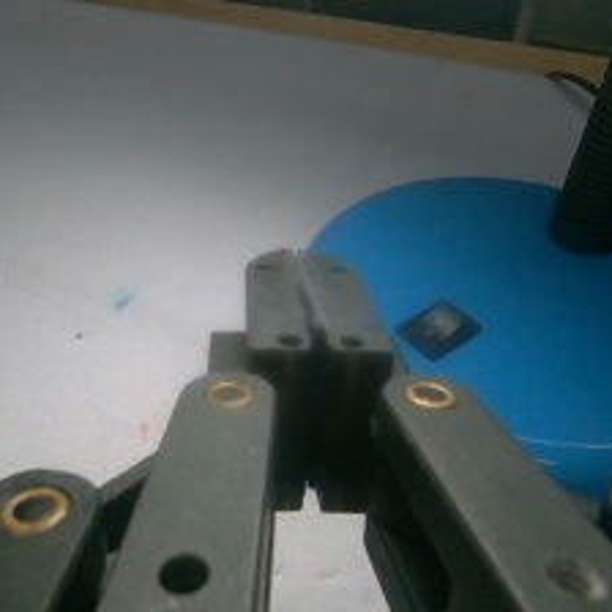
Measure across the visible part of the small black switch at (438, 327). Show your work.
Physical size ~ 1.4 cm
Edge pixels: (427, 310), (452, 348)
Size in pixels = sqrt((452 - 427)**2 + (348 - 310)**2) = 45 px
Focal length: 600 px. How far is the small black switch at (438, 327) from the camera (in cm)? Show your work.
Depth = focal length * physical size / size in pixels = 600 * 1.4 / 45 = 18.7 cm
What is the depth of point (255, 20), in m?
0.472
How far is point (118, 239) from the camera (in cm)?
25.8
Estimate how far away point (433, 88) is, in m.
0.358
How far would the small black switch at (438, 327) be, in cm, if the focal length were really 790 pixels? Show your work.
Depth = focal length * physical size / size in pixels = 790 * 1.4 / 45 = 24.6 cm
